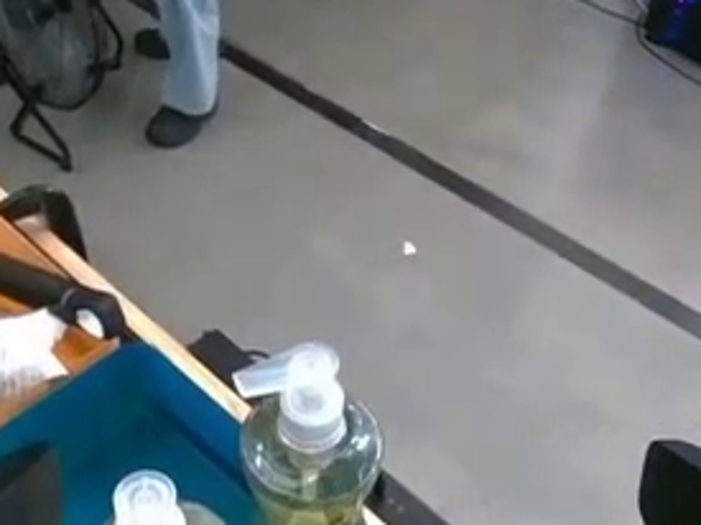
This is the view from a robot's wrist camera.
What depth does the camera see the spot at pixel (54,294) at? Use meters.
About 0.57 metres.
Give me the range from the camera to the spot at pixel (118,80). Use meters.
That's 2.52 metres.
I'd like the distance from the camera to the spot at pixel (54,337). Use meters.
Depth: 0.54 metres.
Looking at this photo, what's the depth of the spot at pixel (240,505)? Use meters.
Depth: 0.55 metres.
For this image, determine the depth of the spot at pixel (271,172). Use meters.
The camera is 2.24 metres from the spot at pixel (271,172).
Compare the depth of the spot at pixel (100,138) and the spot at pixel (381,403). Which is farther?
The spot at pixel (100,138) sits farther back.
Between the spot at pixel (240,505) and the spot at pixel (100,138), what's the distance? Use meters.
Roughly 1.93 metres.
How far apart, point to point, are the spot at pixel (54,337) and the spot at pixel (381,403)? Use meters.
Roughly 1.21 metres.
